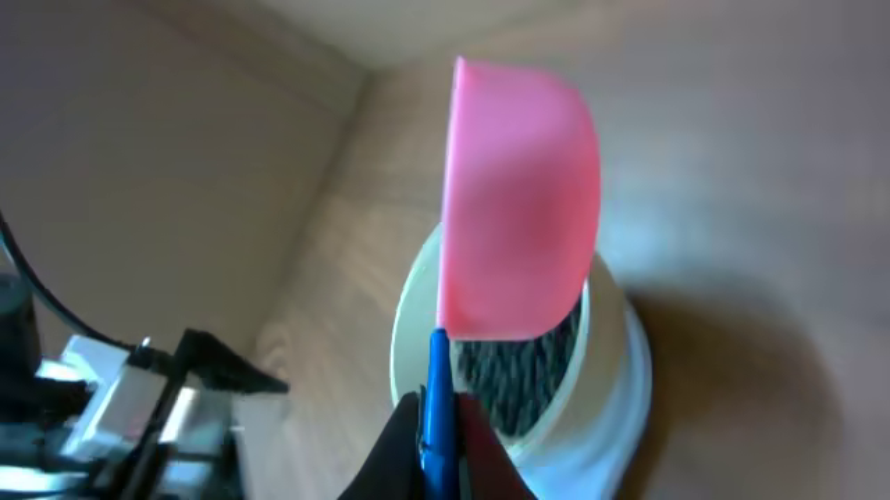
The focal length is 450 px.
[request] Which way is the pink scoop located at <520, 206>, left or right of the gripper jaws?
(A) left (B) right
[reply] B
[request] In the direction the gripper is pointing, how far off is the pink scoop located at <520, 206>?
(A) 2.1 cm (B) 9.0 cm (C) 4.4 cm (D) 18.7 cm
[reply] A
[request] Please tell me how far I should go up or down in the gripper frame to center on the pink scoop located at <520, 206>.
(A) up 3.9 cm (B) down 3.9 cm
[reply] A
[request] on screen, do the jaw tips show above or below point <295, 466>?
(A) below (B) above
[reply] B
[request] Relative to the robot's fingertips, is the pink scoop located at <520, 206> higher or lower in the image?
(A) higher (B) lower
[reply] A
